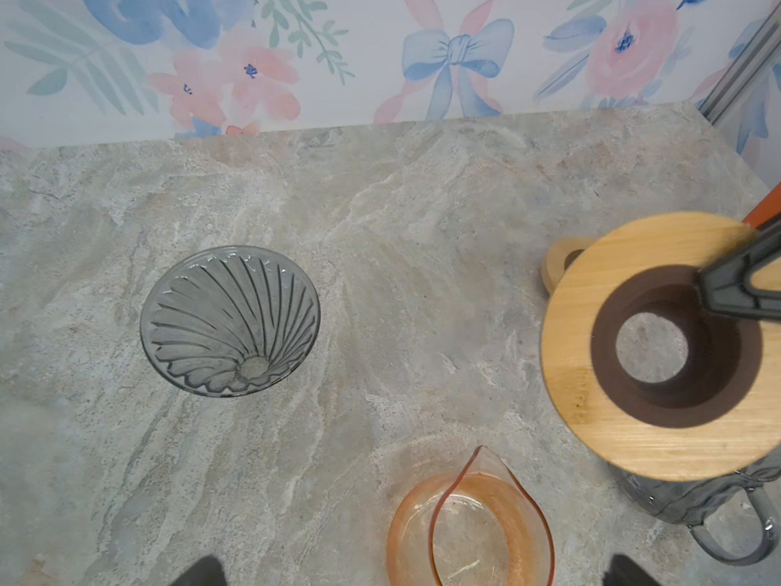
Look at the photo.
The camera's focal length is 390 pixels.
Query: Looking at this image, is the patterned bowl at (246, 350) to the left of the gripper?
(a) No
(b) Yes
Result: b
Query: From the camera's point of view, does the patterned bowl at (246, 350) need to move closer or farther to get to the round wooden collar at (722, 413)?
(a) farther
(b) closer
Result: b
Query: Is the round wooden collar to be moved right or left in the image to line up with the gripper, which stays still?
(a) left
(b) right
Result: a
